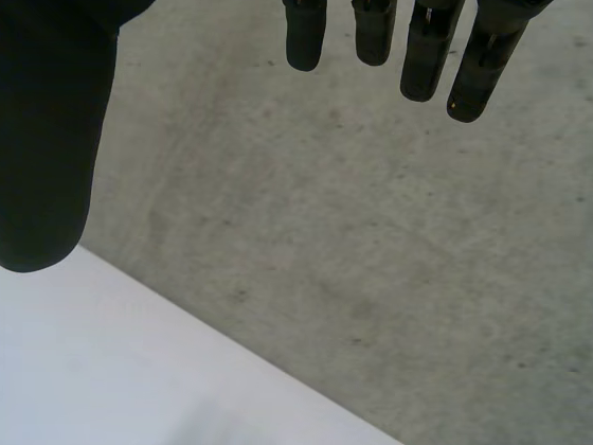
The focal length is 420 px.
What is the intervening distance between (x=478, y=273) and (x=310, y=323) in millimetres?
271

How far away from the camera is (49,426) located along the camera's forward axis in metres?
0.38

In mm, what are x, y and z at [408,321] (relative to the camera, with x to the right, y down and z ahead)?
(175, 156, 660)

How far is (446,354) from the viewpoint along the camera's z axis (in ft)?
2.15

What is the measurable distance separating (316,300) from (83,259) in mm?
391

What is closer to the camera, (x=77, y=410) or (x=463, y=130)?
(x=77, y=410)

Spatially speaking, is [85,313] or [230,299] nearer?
[85,313]

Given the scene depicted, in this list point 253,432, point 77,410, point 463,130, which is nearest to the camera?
point 77,410

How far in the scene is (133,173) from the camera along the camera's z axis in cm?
70.0

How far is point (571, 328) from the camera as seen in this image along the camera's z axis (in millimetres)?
625

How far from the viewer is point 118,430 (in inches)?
16.39

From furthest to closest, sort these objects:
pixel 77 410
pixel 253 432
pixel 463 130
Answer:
pixel 463 130, pixel 253 432, pixel 77 410

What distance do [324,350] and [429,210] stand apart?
0.916 feet

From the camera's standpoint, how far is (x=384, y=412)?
0.68 meters

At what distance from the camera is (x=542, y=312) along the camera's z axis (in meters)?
0.63

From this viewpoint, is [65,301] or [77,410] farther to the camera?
[65,301]

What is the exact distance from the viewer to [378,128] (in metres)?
0.64

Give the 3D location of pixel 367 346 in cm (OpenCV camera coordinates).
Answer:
(11.5, 20.0, 67.4)

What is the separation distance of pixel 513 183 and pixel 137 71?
618 millimetres

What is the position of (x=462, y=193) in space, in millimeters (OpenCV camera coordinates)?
(249, -44, 628)

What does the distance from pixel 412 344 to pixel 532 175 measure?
1.024ft

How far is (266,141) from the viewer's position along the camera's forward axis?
2.175 ft

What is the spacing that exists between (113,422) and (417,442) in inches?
19.00
